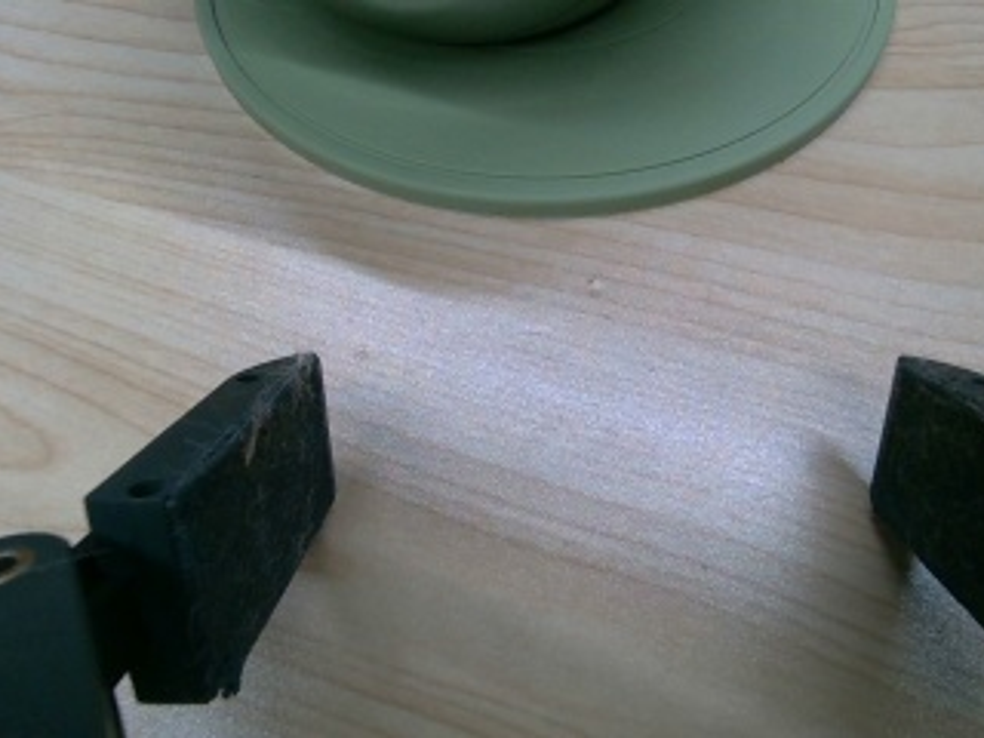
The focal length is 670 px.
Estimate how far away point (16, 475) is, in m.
0.103
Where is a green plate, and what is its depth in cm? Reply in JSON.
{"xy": [542, 106], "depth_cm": 13.3}
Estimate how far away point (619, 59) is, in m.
0.138
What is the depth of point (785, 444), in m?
0.105
